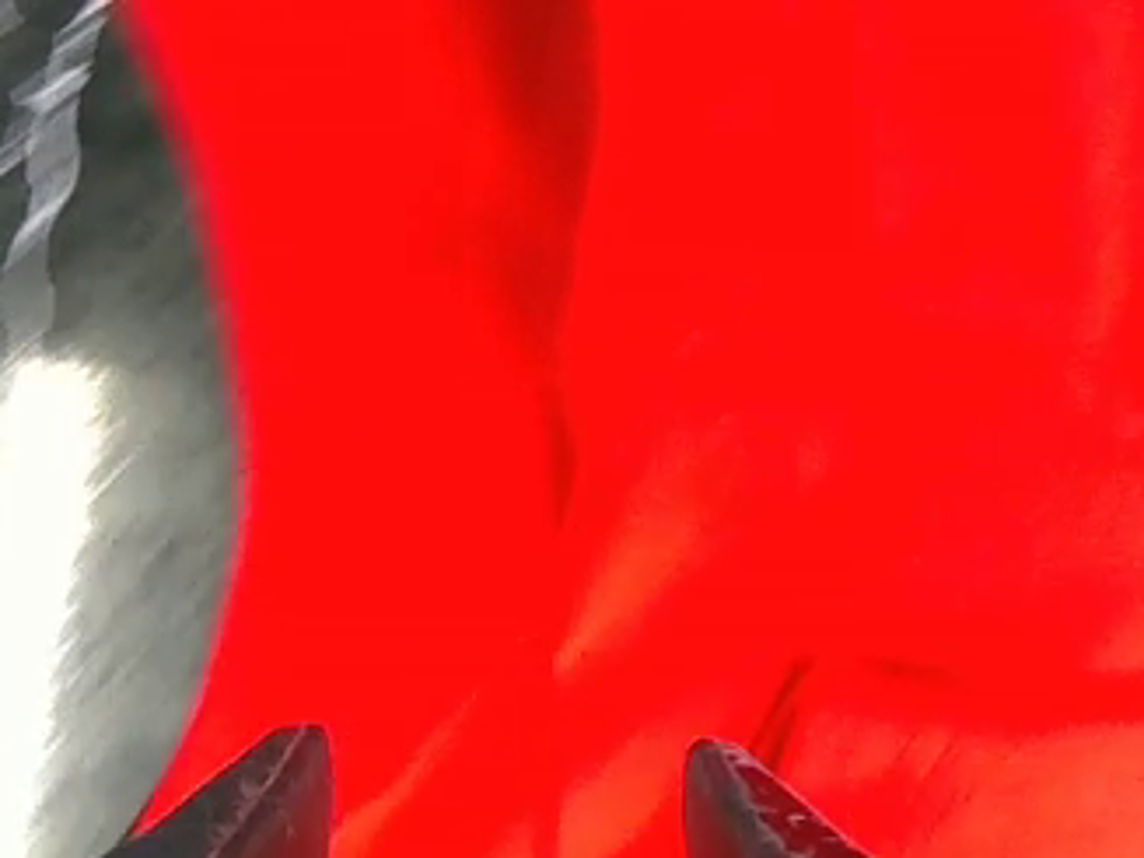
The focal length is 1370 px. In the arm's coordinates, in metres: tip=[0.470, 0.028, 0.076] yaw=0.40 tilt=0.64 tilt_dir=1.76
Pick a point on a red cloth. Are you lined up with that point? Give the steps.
Red cloth: at (925, 274)
Spot straight below the gripper: (446, 628)
Error right in the image ≈ 0.067 m
Error up in the image ≈ 0.053 m
Image right, in the arm's axes = (cos(yaw), sin(yaw)) = (cos(0.40), sin(0.40)) = (0.921, 0.389)
Image up, in the arm's axes = (-sin(yaw), cos(yaw)) = (-0.389, 0.921)
Move = error right × image right + error up × image up = 0.067 × (0.921, 0.389) + 0.053 × (-0.389, 0.921) = (0.041, 0.075) m
Goal = tip + move = (0.470, 0.028) + (0.041, 0.075) = (0.511, 0.103) m
Length of the move = √(0.041² + 0.075²) = 0.085 m
Lined up (within 0.02 m)? 0.085 ≥ 0.02, so no
